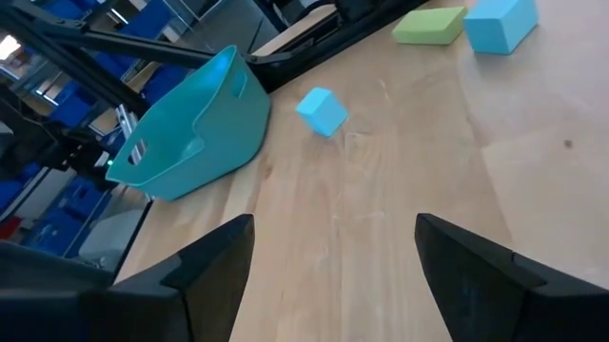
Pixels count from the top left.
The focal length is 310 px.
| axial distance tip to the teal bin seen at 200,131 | 0.194 meters. |
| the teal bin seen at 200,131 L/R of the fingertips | Left. |
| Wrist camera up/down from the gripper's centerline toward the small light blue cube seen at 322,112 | Up. |
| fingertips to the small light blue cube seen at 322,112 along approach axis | 0.173 meters. |
